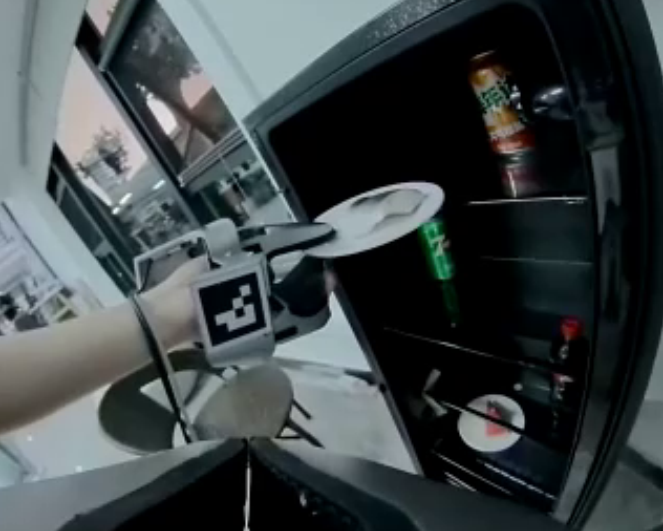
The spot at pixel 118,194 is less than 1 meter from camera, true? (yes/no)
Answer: No
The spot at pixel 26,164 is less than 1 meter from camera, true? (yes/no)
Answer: No
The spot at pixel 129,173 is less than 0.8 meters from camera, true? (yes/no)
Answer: No
